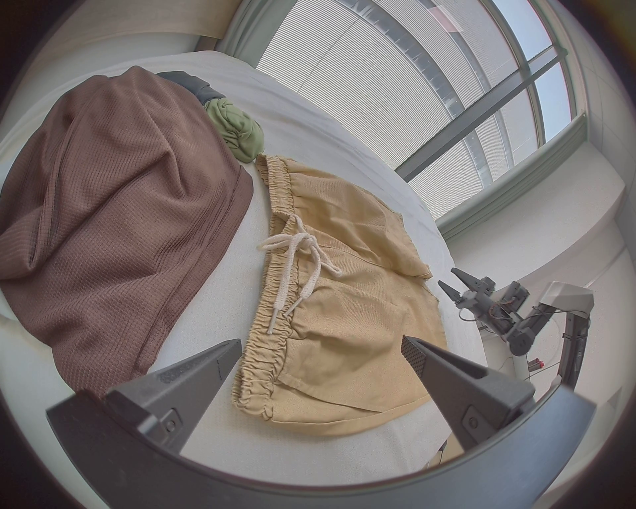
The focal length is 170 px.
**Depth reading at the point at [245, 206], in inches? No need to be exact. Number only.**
7

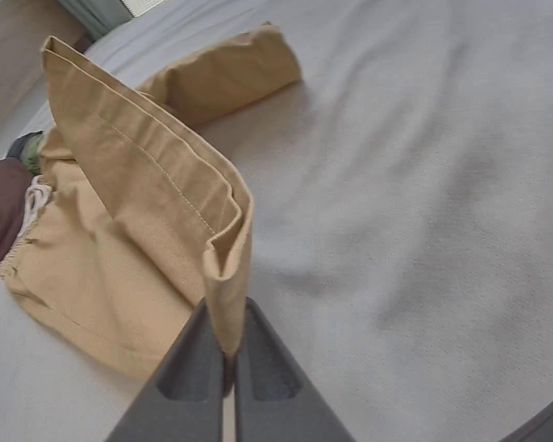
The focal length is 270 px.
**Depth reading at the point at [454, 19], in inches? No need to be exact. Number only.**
8

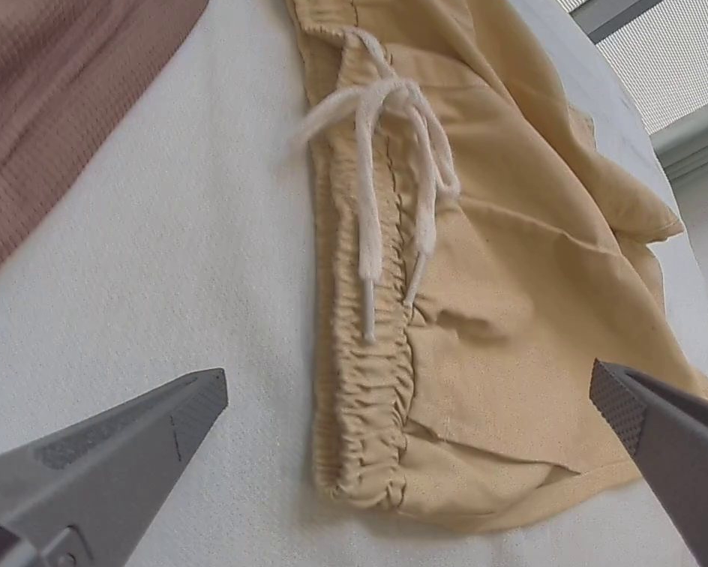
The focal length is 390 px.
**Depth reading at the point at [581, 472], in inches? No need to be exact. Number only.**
8

